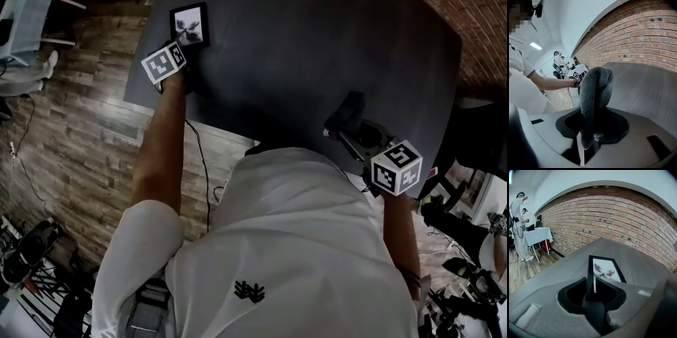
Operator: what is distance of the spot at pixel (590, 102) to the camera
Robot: 7.2 cm from the camera.
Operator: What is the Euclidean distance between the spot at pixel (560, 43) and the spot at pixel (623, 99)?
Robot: ~472.7 cm
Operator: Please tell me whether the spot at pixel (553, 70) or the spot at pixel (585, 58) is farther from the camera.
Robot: I think the spot at pixel (553, 70).
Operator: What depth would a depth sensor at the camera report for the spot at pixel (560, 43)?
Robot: 266.5 cm from the camera.
